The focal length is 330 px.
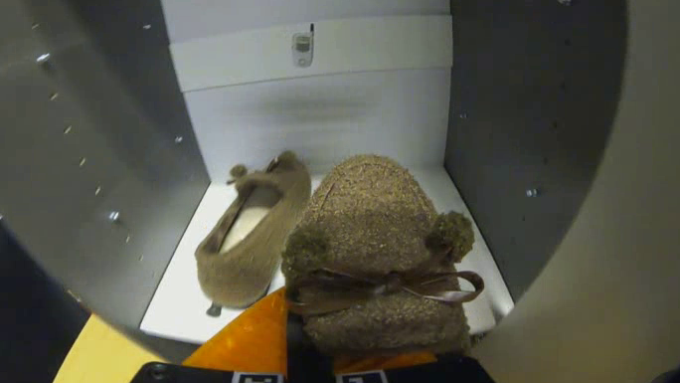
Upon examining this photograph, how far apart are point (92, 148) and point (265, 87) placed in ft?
0.749

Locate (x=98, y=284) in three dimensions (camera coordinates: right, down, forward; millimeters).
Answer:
(-199, 99, 211)

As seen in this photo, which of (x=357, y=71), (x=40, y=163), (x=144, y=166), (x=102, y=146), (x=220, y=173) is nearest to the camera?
(x=40, y=163)

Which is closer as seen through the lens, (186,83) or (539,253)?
(539,253)

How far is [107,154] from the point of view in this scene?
23.8 centimetres

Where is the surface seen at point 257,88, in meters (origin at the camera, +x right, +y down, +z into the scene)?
(-0.101, -0.147, 0.377)

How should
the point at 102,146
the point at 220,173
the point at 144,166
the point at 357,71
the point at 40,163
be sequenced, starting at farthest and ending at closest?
the point at 220,173 > the point at 357,71 > the point at 144,166 > the point at 102,146 > the point at 40,163

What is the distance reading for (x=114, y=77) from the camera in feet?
0.778

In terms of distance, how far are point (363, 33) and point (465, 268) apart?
1.040 ft

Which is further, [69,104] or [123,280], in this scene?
[123,280]

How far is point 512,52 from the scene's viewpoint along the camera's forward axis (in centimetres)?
20.8

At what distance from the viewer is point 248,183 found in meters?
0.340

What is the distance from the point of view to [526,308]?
0.207 m

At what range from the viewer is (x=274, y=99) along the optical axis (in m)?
0.389

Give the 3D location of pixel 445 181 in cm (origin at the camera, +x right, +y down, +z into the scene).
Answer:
(14.4, -1.3, 42.8)

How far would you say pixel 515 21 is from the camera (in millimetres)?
187

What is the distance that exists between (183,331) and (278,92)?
331 mm

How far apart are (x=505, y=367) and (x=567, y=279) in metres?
0.131

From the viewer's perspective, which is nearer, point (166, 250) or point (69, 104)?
point (69, 104)

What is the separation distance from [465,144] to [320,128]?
0.186m

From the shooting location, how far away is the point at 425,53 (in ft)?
1.143

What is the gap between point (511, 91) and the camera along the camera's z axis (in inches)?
8.95
